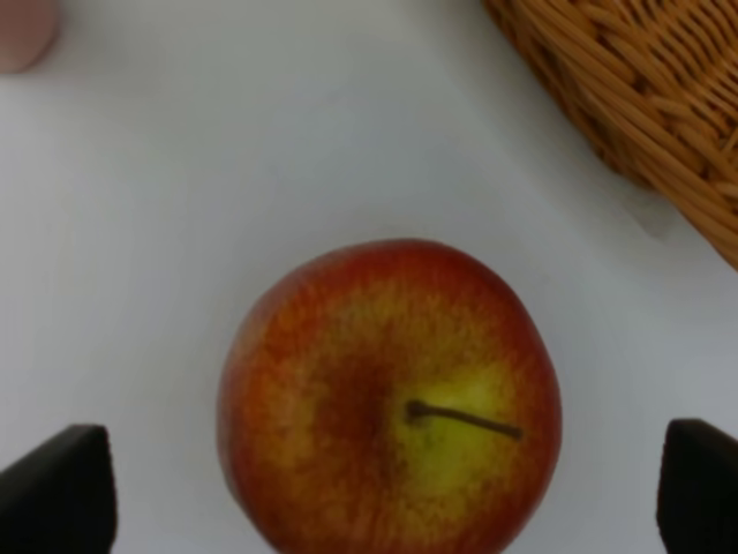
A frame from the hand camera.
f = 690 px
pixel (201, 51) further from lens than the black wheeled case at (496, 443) not visible
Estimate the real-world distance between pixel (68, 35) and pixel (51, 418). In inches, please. 4.0 inches
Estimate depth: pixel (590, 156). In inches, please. 9.1 inches
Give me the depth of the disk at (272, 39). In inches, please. not visible
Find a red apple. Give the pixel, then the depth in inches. (385, 404), 5.6 inches
